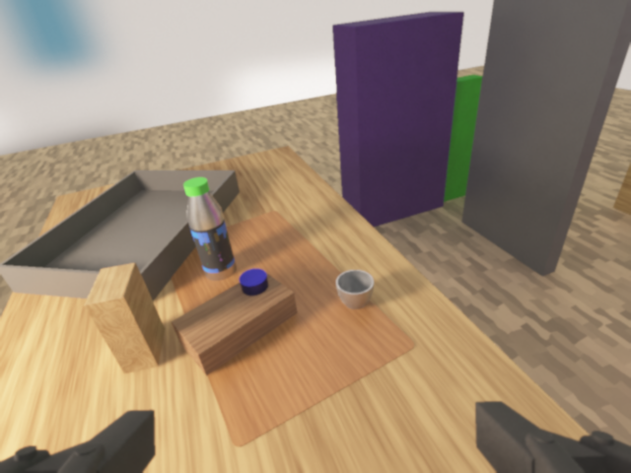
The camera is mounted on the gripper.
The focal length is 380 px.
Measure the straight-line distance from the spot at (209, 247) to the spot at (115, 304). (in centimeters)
16.2
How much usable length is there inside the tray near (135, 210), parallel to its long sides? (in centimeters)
33.2
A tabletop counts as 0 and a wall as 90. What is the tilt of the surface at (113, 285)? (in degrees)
0
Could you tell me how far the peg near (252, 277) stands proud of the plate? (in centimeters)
1.6
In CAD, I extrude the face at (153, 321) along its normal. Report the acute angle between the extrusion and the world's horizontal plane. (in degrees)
0
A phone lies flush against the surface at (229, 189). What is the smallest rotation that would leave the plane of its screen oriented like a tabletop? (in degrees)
90
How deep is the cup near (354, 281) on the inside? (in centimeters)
2.9
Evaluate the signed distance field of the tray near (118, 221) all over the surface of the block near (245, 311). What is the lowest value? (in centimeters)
9.7
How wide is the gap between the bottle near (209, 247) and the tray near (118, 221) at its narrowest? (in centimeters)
4.8
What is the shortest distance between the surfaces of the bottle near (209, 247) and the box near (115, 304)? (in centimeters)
9.9
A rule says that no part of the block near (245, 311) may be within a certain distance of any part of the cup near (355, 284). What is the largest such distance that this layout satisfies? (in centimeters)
5.4
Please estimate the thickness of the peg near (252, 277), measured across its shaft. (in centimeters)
3.4
